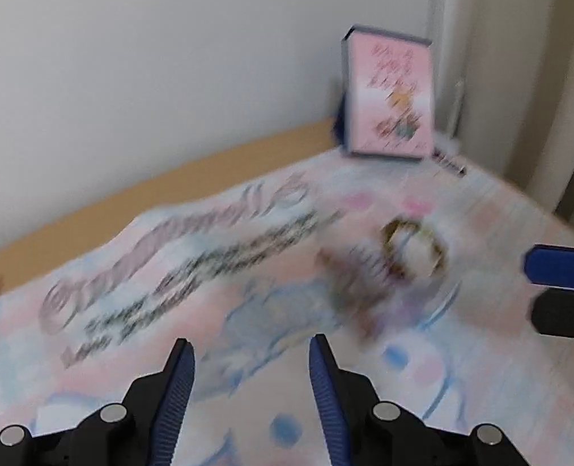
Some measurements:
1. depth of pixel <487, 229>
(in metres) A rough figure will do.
0.33
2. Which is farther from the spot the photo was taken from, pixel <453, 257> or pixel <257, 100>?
pixel <257, 100>
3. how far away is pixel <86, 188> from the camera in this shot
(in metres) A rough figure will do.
0.32
